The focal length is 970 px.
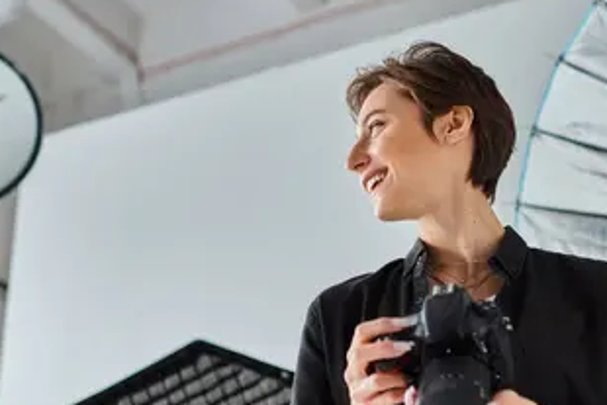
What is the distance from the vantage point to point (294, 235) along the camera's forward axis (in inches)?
90.7

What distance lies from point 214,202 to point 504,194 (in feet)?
2.58

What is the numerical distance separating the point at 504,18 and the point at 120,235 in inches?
44.4

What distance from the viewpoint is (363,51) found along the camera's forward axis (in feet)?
7.90

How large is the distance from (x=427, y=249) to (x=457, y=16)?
170 cm

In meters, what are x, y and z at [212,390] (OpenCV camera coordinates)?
(-0.15, 0.32, 1.63)

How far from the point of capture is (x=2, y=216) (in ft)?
10.4

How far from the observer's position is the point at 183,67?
10.00ft

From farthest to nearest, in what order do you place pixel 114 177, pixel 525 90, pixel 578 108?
pixel 114 177 > pixel 525 90 > pixel 578 108

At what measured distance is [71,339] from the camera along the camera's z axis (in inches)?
99.0

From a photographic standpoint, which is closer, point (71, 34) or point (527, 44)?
point (527, 44)

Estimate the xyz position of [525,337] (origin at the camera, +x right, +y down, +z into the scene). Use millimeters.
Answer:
(154, 94, 667)

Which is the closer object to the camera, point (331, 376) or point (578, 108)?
point (331, 376)

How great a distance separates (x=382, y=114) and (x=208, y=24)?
241cm

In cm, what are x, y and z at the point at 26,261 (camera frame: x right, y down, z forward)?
(-76, 16, 271)

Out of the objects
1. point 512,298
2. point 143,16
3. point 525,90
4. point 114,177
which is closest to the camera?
point 512,298

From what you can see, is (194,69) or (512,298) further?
(194,69)

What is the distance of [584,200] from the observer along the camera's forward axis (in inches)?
57.3

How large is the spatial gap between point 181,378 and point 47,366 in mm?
957

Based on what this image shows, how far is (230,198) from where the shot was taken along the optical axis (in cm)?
245

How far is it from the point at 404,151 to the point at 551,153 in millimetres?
845

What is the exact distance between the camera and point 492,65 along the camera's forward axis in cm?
219

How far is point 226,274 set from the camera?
93.0 inches
